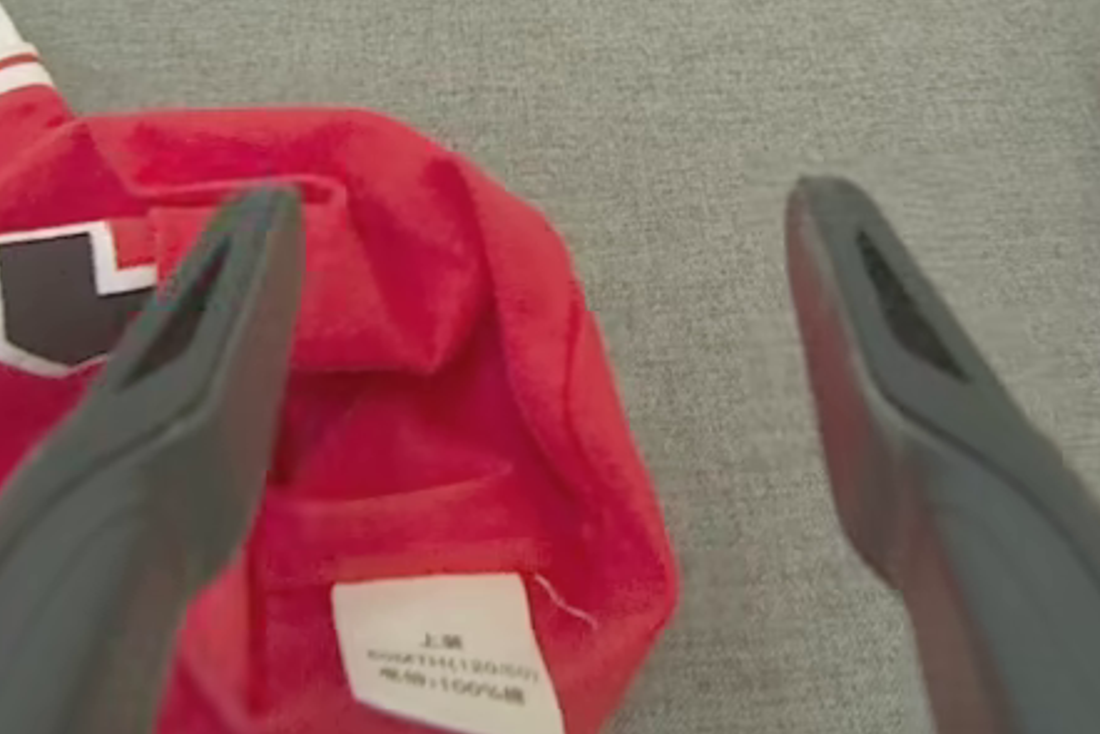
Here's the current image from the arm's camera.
In this image, is the small pale label at pixel (446, 668) narrower than 0.05 meters? True or false?
True
So how far away from us is the small pale label at pixel (446, 668) in this picture (m)?
0.156
